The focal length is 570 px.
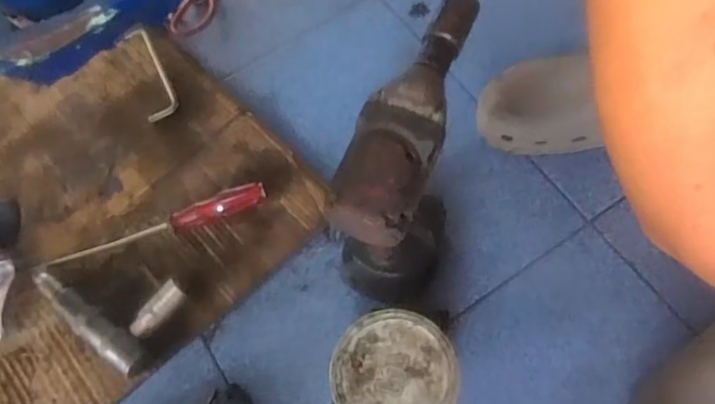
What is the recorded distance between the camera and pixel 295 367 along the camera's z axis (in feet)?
1.868

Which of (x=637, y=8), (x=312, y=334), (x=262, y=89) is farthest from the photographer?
(x=262, y=89)

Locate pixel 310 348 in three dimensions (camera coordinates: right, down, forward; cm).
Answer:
(-4.8, 14.8, 57.8)

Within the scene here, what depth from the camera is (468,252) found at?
0.600m

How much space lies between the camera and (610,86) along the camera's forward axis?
0.212 m

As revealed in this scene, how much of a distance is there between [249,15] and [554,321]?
531mm

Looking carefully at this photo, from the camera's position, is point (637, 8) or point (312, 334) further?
point (312, 334)

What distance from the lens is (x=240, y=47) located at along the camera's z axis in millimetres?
737

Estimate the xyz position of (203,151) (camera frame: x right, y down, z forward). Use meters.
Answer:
(-0.179, -0.059, 0.667)

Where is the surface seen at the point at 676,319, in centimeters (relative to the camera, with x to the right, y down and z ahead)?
(31.2, 11.5, 55.9)

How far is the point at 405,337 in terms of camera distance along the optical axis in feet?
1.568

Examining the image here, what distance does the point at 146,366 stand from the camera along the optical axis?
22.32 inches

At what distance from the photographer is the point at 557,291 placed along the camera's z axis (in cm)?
58.4

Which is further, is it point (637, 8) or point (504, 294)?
point (504, 294)

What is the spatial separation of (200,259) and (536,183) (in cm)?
37.4

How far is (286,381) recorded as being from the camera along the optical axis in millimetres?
564

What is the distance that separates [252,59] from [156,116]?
0.139m

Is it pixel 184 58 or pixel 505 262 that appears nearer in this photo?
pixel 505 262

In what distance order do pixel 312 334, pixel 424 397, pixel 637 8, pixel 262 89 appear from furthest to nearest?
pixel 262 89
pixel 312 334
pixel 424 397
pixel 637 8

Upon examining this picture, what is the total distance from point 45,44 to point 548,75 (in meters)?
0.490

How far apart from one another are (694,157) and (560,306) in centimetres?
39.2

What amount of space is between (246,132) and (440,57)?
31.6 cm

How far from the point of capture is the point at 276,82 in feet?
2.339
